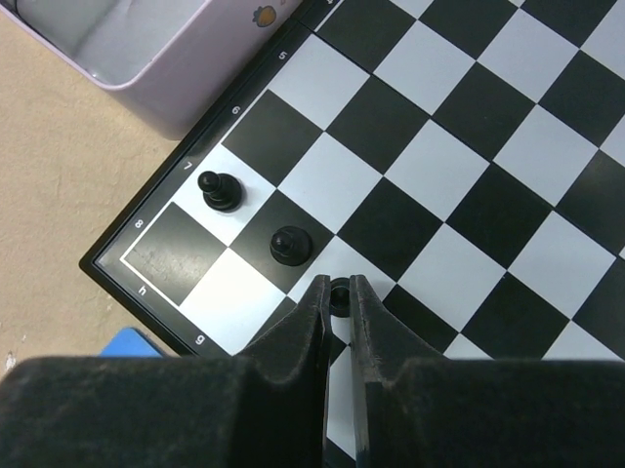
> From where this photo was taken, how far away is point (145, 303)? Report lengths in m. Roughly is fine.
That's 0.18 m.
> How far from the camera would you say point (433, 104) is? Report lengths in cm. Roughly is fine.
18 cm from the camera.
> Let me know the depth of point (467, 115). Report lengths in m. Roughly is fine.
It's 0.17 m away.
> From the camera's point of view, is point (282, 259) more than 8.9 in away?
No.
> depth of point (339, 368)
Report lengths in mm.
166 mm.
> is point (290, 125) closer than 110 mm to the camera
No.
